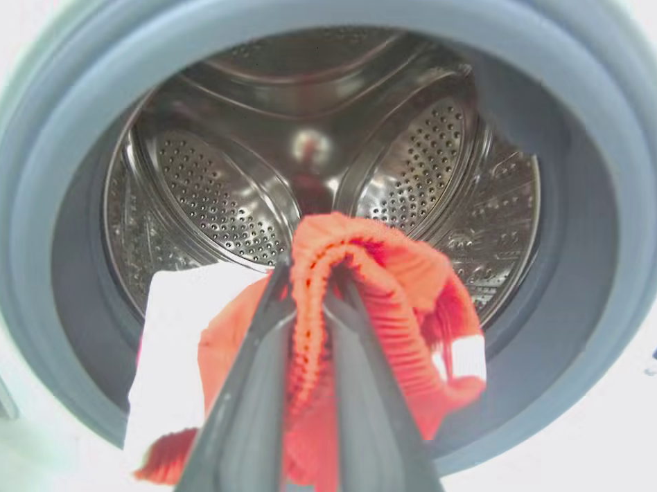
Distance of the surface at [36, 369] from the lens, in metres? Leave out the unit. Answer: 0.19
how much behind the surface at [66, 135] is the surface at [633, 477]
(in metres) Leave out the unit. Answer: 0.12
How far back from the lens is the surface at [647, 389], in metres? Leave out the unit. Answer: 0.23
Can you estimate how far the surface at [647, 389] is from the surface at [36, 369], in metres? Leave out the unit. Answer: 0.38
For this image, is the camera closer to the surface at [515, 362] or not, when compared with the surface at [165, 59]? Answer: no
